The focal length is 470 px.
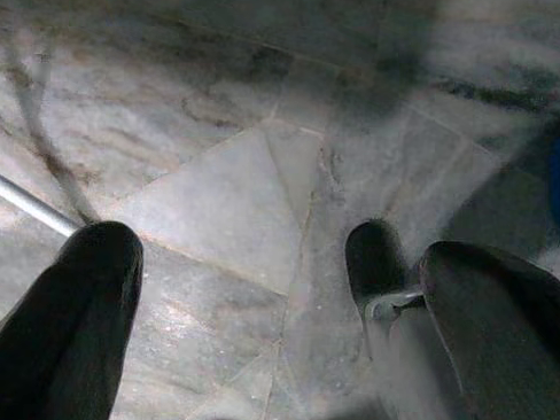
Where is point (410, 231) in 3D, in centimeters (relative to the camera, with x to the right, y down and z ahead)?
(16.7, 2.8, 60.5)

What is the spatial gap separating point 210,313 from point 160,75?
0.339 metres

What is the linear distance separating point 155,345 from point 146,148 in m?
0.284

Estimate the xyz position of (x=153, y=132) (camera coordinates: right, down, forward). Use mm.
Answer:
(-178, -107, 641)

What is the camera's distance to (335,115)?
0.609 meters

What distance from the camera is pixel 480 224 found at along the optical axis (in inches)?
23.41

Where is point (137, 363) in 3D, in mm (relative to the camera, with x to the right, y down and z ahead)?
(-211, 226, 661)

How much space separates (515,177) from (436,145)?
104 mm

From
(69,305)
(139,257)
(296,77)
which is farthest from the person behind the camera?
(296,77)

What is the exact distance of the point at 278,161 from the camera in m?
0.621

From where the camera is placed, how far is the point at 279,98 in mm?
617

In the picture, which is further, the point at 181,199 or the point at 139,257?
the point at 181,199

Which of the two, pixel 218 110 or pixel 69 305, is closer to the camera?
pixel 69 305

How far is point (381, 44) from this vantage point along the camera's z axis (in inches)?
23.60

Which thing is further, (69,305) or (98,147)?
(98,147)

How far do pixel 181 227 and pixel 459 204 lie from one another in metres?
0.368

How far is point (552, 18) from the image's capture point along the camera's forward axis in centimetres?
58.0

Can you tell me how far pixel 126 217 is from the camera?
65.3cm

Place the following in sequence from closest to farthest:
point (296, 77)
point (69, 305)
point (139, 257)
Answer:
point (69, 305) → point (139, 257) → point (296, 77)

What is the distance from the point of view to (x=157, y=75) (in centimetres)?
63.7

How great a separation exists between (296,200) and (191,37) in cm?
26.3

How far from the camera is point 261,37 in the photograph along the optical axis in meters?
0.617

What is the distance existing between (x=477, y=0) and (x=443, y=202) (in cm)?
25.0
